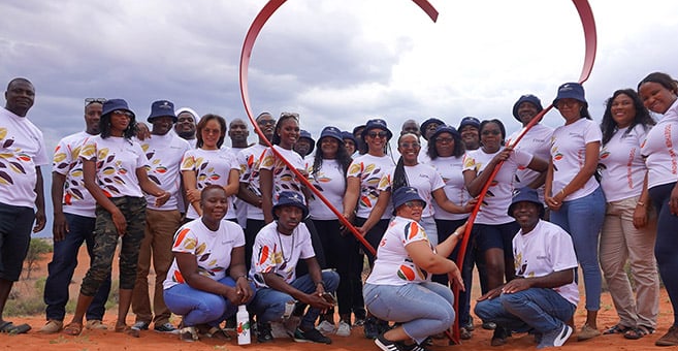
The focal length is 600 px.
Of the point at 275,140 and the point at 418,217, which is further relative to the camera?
the point at 275,140

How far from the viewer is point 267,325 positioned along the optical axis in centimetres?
561

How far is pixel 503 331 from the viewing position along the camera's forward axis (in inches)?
211

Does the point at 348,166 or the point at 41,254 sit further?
the point at 41,254

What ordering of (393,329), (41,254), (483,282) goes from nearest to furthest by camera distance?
(393,329) < (483,282) < (41,254)

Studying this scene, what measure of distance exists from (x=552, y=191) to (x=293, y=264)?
243 centimetres

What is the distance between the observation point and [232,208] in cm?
609

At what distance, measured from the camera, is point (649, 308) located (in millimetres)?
5033

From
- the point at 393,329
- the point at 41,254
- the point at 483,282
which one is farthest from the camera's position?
the point at 41,254

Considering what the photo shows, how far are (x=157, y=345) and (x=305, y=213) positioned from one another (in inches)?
67.1

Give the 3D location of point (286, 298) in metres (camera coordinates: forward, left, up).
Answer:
(5.46, 0.47, -1.10)

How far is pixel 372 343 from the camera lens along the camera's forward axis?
5650 mm

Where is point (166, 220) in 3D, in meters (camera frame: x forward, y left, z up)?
(6.15, 1.73, -0.45)

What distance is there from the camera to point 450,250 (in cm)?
517

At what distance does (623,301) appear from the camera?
17.1 feet

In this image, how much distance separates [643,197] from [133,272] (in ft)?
15.0

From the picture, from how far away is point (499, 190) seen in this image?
223 inches

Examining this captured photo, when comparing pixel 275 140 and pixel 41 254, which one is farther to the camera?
pixel 41 254

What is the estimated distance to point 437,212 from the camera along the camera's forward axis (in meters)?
5.94

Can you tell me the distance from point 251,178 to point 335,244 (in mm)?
1091

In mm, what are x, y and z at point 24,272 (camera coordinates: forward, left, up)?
(23232, 11853, -3629)

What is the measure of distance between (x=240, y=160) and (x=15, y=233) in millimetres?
2125

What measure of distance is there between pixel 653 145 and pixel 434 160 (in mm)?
2170
